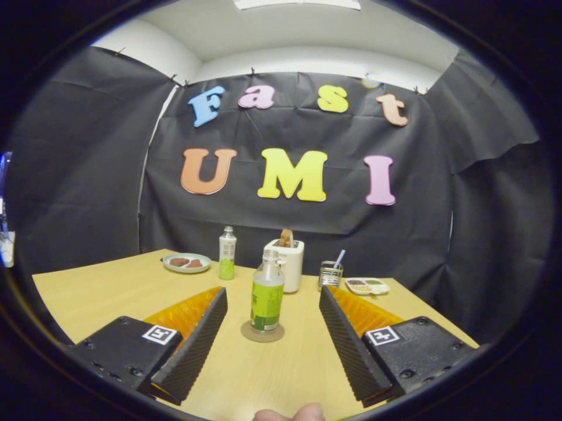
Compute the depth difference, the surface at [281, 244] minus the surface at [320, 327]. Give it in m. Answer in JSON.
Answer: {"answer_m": 0.268}
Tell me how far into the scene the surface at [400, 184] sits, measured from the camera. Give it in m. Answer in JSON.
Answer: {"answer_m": 0.766}
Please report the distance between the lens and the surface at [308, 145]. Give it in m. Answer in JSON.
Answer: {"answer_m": 0.866}
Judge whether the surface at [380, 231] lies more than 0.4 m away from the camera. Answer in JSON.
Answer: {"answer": true}
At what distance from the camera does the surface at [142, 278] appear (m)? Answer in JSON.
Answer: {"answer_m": 0.456}
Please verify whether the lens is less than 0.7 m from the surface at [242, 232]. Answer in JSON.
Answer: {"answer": false}
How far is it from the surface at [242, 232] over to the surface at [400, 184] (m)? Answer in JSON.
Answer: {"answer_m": 0.808}
